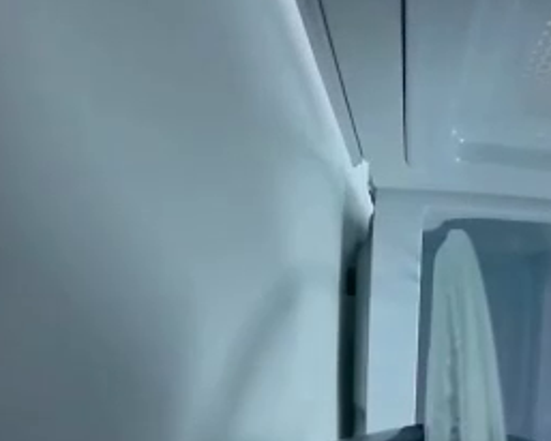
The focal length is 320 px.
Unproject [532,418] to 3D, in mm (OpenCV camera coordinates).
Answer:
(299, 256, 267)

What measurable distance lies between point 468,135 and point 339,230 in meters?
0.093

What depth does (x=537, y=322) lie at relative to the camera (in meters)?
0.298

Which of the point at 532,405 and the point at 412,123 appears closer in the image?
the point at 412,123

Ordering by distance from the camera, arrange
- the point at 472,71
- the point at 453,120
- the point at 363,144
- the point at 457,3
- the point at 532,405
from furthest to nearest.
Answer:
1. the point at 532,405
2. the point at 363,144
3. the point at 453,120
4. the point at 472,71
5. the point at 457,3

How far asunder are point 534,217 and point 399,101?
116 mm

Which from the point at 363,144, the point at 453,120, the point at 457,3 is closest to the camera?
the point at 457,3

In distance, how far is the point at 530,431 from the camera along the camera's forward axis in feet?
0.872

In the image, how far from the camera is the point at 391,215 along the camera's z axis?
17.6 cm

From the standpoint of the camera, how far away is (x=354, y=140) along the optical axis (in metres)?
0.138

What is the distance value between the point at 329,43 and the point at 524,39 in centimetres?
5.8

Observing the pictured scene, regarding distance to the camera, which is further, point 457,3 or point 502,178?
point 502,178

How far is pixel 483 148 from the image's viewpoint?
119 millimetres

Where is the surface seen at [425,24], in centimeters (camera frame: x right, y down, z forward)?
(3.5, -5.5, 7.6)

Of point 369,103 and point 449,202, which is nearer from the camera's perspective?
point 369,103

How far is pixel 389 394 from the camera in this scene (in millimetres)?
159

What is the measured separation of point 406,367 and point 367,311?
3.9cm

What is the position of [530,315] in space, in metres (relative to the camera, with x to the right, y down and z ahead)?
(0.317, 0.122, 0.312)

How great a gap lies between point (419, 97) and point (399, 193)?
79 mm

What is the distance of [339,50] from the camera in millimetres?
96

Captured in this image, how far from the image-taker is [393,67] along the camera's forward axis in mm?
94

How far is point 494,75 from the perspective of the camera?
8.6 cm

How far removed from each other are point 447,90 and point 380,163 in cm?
5.7
